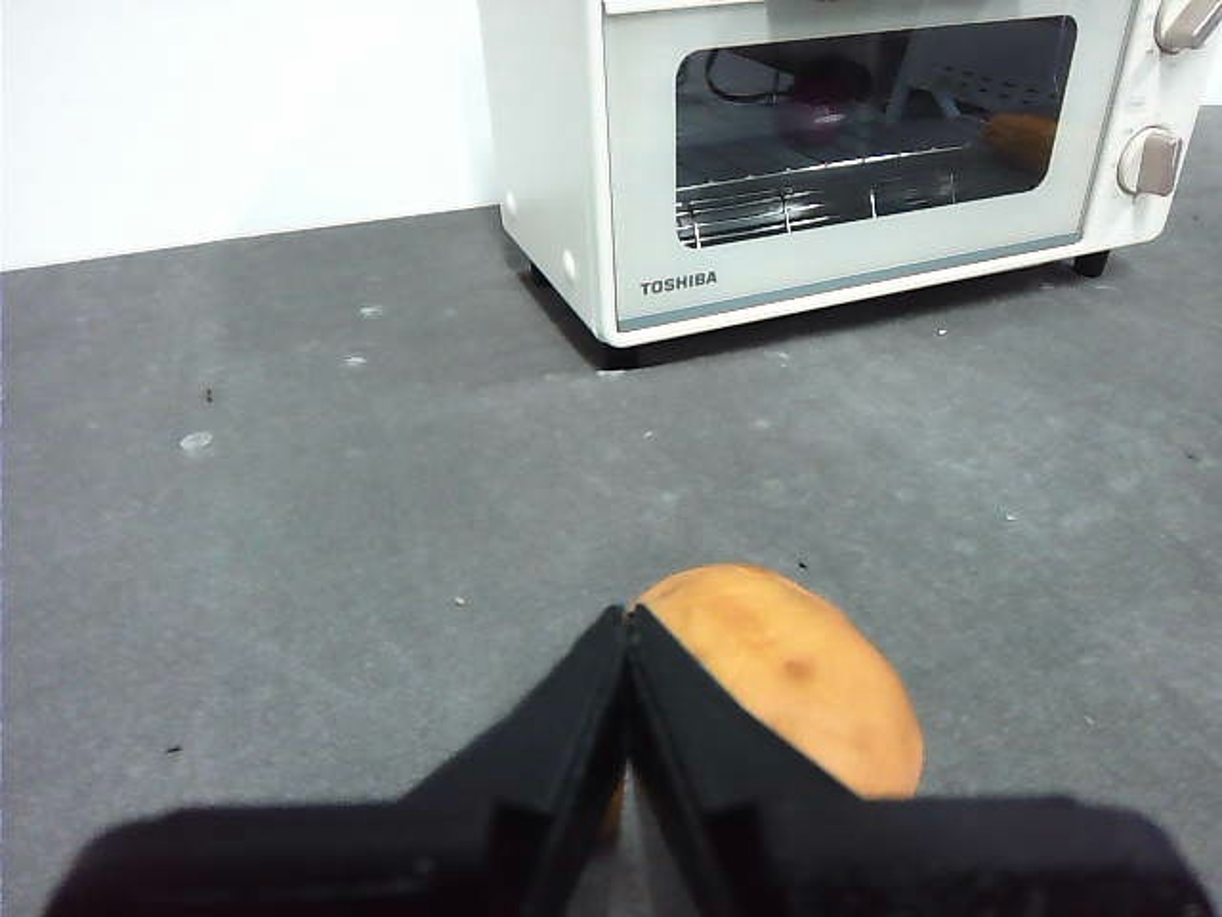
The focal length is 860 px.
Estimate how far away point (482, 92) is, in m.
0.710
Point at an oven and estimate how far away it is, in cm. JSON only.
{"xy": [556, 155], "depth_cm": 43.3}
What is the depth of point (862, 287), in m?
0.468
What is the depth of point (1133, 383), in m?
0.433
